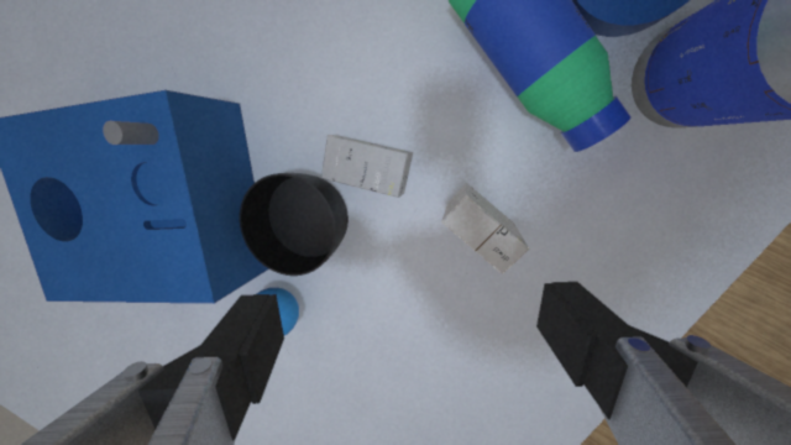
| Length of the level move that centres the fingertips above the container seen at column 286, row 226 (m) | 0.10 m |
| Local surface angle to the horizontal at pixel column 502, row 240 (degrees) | 0° |
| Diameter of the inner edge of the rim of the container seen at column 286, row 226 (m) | 0.07 m |
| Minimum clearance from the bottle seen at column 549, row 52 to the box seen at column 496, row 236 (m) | 0.05 m |
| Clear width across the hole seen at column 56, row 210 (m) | 0.04 m |
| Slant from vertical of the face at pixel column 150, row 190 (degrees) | 90° |
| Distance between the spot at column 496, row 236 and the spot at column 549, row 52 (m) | 0.09 m |
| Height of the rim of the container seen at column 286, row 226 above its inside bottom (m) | 0.03 m |
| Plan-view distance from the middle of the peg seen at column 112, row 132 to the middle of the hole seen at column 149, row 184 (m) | 0.03 m |
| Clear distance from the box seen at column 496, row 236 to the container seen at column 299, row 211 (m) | 0.07 m |
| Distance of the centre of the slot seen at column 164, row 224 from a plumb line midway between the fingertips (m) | 0.16 m |
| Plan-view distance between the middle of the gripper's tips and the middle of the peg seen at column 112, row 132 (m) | 0.18 m |
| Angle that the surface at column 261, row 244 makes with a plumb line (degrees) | 5° |
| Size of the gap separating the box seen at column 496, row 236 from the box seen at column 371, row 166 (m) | 0.03 m |
